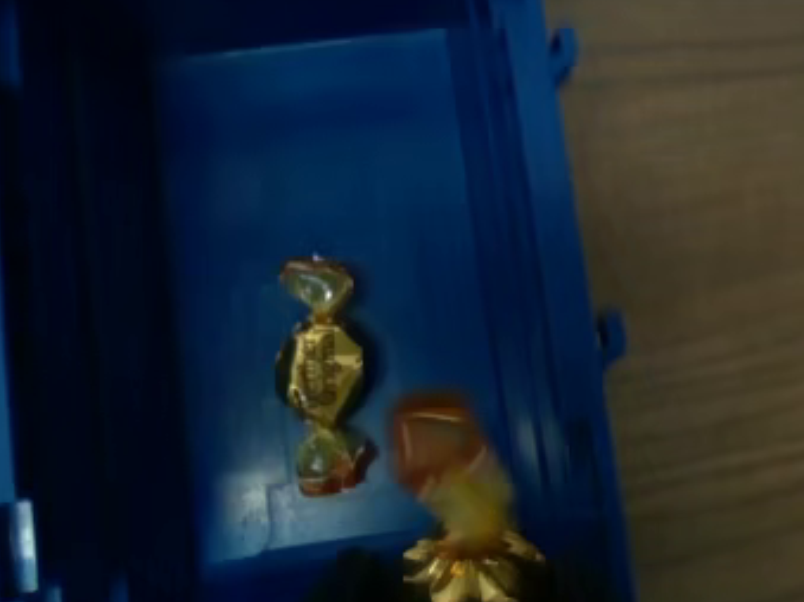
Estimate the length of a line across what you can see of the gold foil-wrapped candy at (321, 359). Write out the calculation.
Real size ~ 5.9 cm
Opposite edges: (321, 259), (321, 494)
Size in the image = 494 - 259 = 235 px
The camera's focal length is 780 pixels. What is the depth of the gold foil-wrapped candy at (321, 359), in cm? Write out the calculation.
Distance = focal length * real size / size in the image = 780 * 5.9 / 235 = 19.6 cm
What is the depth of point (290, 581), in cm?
19.0
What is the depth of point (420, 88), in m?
0.213
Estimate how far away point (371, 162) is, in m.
0.210
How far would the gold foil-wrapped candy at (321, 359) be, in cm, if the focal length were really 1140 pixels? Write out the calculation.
Distance = focal length * real size / size in the image = 1140 * 5.9 / 235 = 28.6 cm
